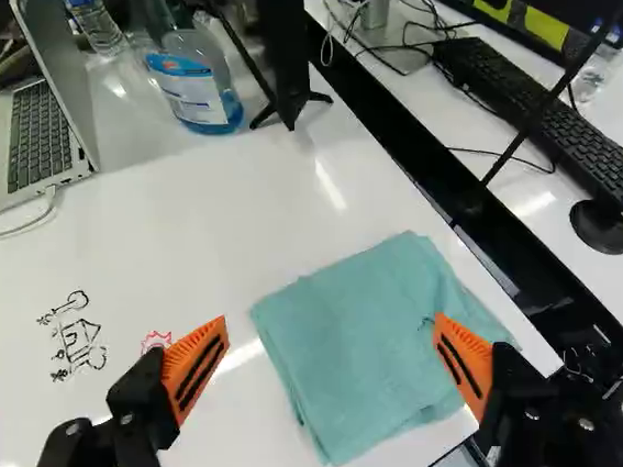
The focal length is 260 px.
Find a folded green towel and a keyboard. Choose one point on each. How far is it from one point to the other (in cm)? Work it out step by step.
Folded green towel: at (371, 336), depth ≈ 28.9 cm
Keyboard: at (553, 120), depth ≈ 41.9 cm
Offset across the image ≈ 44.6 cm
Depth offset = 41.9 - 28.9 = 13.0 cm
Total distance = √(offset across the image² + depth offset²) = √(44.6² + 13.0²) = 46.5 cm
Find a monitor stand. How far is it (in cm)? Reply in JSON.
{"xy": [288, 71], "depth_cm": 33.6}
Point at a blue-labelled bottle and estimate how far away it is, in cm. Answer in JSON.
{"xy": [195, 82], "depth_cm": 36.3}
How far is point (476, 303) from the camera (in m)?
0.317
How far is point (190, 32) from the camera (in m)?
0.337
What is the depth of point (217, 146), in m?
0.432
